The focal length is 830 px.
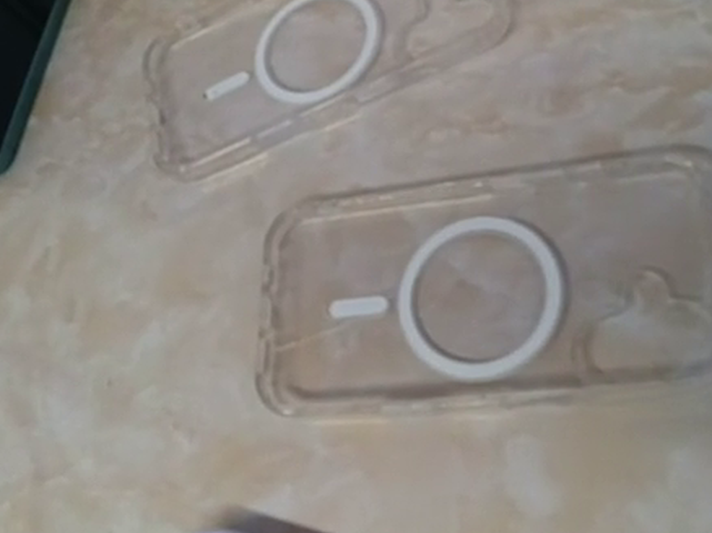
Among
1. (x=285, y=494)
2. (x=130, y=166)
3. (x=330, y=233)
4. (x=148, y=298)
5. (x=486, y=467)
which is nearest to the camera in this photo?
(x=486, y=467)

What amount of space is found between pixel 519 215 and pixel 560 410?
67 mm

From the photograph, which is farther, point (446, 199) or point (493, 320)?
point (446, 199)

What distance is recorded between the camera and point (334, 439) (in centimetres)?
27.1

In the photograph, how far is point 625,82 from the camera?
0.274 metres

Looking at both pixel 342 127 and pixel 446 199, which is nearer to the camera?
pixel 446 199

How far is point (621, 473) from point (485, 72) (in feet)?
0.487

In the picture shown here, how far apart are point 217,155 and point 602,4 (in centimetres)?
16.0

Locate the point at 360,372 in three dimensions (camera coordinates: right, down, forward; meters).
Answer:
(0.001, 0.035, 0.275)

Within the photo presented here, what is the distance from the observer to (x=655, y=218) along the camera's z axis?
25.5cm

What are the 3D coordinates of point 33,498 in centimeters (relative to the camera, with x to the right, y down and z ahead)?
(-12.6, 9.1, 30.9)

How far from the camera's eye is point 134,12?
378mm

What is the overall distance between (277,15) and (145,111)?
2.80 inches

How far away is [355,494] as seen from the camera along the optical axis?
0.861 ft

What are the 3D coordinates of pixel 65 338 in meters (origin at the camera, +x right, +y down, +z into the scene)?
(-0.118, 0.030, 0.328)

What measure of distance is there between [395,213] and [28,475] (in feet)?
0.583

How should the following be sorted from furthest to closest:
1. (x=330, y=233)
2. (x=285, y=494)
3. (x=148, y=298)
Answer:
(x=148, y=298) → (x=330, y=233) → (x=285, y=494)

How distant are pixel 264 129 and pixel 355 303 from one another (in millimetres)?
85

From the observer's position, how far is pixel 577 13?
0.948 ft

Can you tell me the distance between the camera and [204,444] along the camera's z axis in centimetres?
28.9

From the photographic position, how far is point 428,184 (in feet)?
0.949

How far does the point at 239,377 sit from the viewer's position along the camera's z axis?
0.292 m

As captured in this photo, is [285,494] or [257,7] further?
[257,7]
